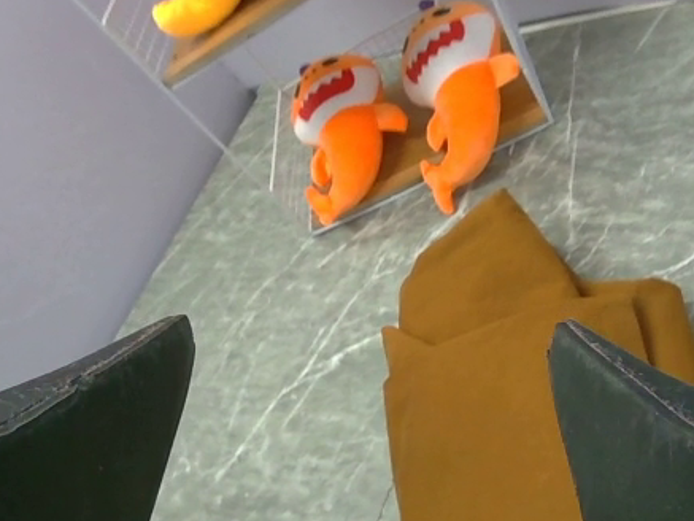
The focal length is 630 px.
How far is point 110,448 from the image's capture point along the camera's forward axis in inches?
4.36

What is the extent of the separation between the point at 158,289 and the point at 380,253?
36.4cm

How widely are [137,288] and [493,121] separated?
577 millimetres

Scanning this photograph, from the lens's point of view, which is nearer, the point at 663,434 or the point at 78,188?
the point at 663,434

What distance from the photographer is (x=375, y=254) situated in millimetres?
666

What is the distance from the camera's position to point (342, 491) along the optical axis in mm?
531

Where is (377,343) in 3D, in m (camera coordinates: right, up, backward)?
(0.029, -0.080, -0.597)

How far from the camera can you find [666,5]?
62.5 cm

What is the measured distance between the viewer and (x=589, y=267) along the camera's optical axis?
20.14 inches

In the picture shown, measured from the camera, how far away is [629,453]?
9.6 cm

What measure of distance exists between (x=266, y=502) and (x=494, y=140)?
0.41 meters

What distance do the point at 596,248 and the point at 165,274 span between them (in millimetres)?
590

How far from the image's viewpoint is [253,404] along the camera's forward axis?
2.125ft

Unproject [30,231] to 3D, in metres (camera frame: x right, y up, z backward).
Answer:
(-0.399, 0.037, -0.812)

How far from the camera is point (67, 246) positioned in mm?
847

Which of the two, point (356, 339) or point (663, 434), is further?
point (356, 339)

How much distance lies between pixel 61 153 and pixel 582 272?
0.67 metres

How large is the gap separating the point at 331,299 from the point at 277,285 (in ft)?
0.30

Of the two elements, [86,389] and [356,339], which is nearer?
[86,389]

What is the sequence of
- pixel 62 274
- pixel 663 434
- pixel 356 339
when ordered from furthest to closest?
1. pixel 62 274
2. pixel 356 339
3. pixel 663 434

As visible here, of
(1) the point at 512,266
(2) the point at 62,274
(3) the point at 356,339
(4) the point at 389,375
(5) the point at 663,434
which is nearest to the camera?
(5) the point at 663,434

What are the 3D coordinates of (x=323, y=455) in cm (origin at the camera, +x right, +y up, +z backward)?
(-2.1, -17.5, -56.3)

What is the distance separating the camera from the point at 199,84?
1.00m
